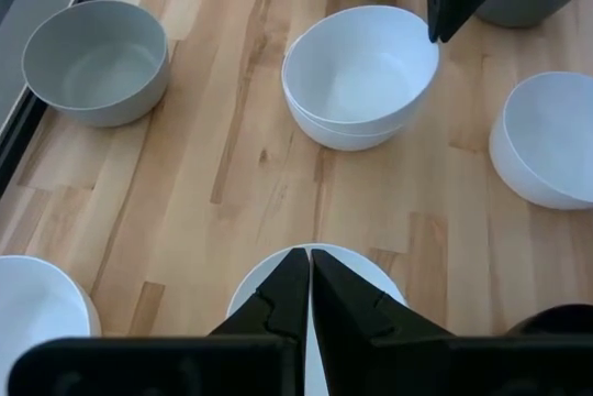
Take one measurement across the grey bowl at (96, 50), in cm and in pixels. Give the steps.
Actual size: about 15.9 cm
Edges: (22, 63), (168, 63)
Apparent size = 168 - 22 = 146 px
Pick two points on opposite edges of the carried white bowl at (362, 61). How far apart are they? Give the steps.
Actual size: about 15.9 cm
Edges: (282, 70), (435, 70)
Apparent size = 435 - 282 = 153 px
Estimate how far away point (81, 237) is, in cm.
37.8
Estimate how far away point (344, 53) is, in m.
0.43
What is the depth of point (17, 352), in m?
0.33
